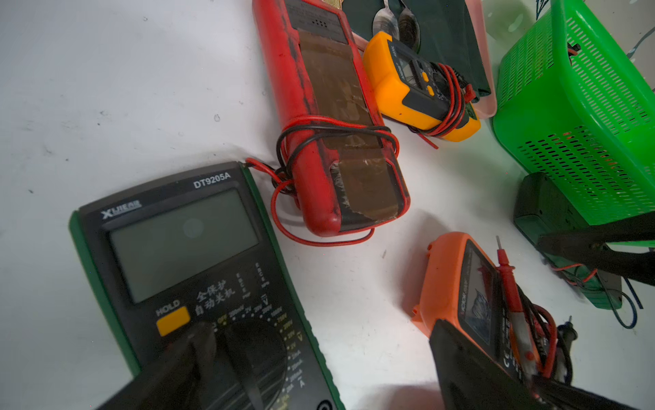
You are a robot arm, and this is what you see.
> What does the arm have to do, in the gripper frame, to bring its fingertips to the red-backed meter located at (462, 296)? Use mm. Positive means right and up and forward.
95, -38, 50
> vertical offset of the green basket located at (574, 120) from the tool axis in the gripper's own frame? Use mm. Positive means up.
48
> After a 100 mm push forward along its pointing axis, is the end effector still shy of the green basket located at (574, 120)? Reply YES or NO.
YES
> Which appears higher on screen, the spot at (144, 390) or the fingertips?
the fingertips
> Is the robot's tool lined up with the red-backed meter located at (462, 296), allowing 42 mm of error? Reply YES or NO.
NO
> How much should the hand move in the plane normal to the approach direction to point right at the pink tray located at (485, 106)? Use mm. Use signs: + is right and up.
232, 53
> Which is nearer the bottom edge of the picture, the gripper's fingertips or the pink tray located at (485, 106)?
the gripper's fingertips
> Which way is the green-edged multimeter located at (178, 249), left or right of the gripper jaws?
left
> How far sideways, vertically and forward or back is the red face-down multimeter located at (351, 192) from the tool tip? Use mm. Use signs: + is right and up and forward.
18, 25, 72
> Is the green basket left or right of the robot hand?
right
